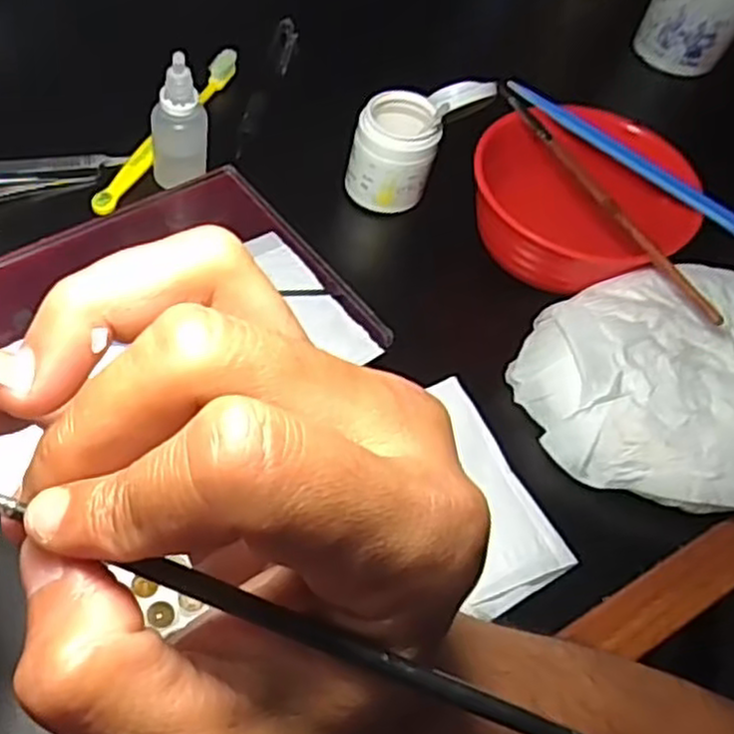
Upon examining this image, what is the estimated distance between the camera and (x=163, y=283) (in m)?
0.14

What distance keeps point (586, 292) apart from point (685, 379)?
0.06 meters

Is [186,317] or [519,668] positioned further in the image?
[519,668]

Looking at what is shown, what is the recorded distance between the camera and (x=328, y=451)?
118mm

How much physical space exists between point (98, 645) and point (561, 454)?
0.28 meters

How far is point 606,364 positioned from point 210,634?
264 millimetres

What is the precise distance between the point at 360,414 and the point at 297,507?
0.03 metres

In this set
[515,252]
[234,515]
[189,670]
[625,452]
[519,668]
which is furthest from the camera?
[515,252]

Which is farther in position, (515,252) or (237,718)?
(515,252)

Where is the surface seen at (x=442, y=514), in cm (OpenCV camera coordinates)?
(1.1, 2.5, 12.9)

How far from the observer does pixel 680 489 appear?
35.0 centimetres

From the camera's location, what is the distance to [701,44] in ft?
1.86

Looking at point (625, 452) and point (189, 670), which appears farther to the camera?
point (625, 452)

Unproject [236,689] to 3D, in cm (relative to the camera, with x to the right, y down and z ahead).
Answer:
(-2.4, 6.0, 13.4)

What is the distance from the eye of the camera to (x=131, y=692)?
0.383 feet

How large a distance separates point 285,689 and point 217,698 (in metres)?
0.01

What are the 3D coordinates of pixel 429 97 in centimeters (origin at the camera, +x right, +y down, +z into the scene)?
(3.0, -14.7, 44.5)

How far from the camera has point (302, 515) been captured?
11.3 cm

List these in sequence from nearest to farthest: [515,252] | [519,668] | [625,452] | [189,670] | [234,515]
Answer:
[234,515], [189,670], [519,668], [625,452], [515,252]

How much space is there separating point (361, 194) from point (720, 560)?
0.25m

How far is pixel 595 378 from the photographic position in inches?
14.12

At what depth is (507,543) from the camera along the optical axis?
0.34 metres

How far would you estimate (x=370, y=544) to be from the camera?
4.79 inches
